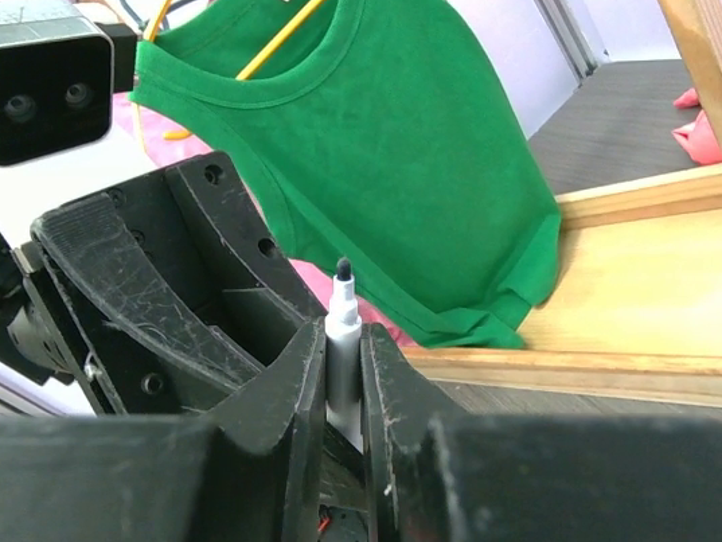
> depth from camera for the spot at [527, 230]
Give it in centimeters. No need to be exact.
Around 61 cm
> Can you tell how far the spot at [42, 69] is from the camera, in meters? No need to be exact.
Around 0.15 m
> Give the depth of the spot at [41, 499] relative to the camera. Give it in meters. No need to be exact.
Around 0.03 m
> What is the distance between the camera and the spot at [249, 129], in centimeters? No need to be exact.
Around 44 cm
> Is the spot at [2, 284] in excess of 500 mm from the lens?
No
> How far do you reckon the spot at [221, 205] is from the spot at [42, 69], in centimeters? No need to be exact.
Around 7 cm
